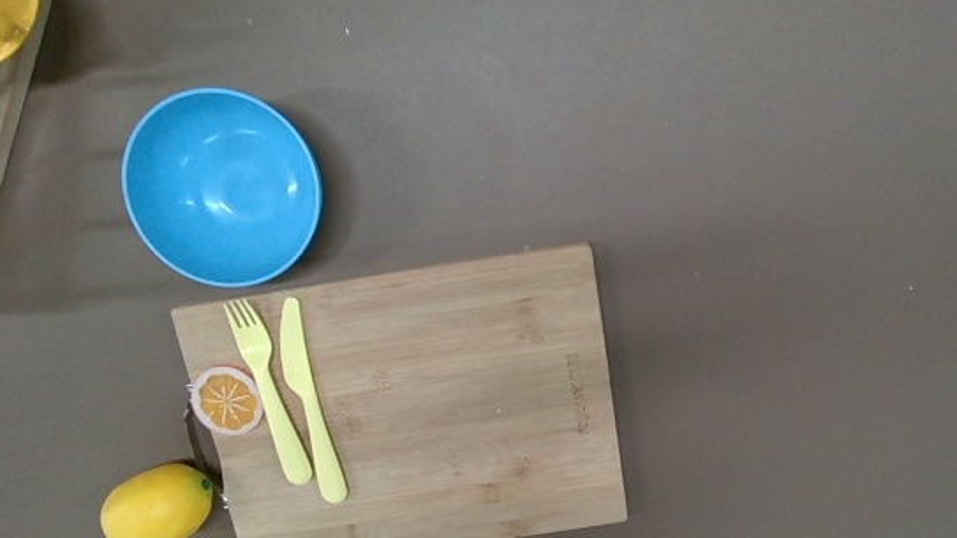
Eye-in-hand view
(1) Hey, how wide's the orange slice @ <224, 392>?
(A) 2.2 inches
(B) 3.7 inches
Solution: (A)
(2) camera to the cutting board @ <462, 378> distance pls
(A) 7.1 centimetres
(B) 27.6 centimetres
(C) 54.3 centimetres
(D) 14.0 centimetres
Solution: (C)
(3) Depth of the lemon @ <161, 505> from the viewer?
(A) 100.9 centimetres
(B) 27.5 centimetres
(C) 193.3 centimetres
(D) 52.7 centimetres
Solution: (D)
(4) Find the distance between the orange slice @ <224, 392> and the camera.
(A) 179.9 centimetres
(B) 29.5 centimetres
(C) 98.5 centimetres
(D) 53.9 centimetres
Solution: (D)
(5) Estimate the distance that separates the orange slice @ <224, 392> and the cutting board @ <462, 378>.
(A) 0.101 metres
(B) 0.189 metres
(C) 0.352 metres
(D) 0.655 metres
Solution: (B)
